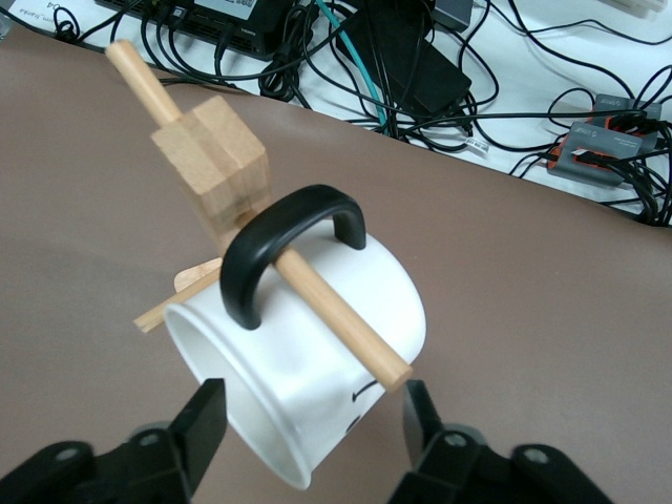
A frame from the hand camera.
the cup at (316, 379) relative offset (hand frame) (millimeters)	2 to the right; 19 up; 15 back
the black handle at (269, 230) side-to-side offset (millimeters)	12 to the left
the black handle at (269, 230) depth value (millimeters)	132
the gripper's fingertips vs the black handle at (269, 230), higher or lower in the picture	lower
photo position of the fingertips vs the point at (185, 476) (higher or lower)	higher
